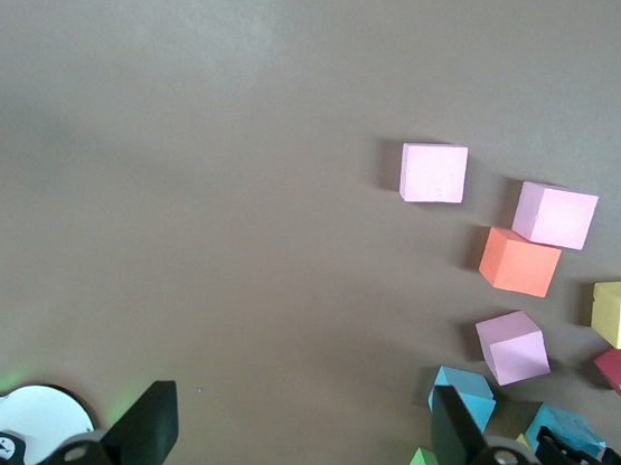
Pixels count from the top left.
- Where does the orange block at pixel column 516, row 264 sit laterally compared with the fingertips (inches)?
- 8.6 inches to the right
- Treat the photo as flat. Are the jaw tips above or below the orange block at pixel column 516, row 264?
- below
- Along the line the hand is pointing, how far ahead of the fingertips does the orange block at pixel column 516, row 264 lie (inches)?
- 13.0 inches
